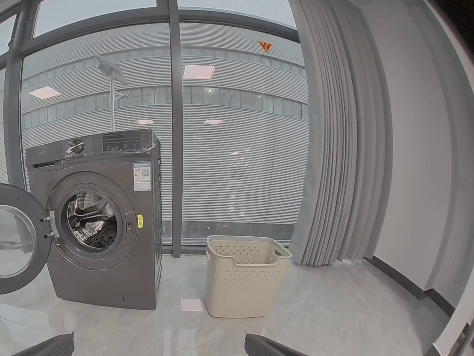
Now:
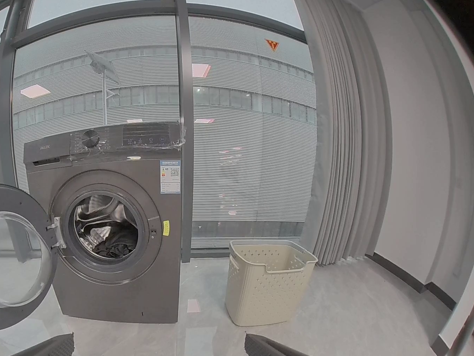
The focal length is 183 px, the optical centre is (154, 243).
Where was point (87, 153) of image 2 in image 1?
[75, 158]
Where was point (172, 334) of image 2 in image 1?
[149, 319]
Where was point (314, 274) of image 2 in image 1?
[304, 274]
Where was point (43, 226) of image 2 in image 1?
[38, 218]
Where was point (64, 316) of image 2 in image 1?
[58, 299]
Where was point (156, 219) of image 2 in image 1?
[131, 214]
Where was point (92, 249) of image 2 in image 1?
[84, 240]
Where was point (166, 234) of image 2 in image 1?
[140, 227]
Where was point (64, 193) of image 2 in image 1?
[57, 191]
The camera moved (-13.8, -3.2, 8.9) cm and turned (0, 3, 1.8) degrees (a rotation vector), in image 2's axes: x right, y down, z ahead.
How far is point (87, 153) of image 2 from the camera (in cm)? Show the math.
In image 1: (75, 158)
Lens distortion: too large to triangulate
Depth ≈ 54.3 cm
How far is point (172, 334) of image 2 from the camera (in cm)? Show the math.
In image 1: (149, 319)
Lens distortion: too large to triangulate
Depth ≈ 76.1 cm
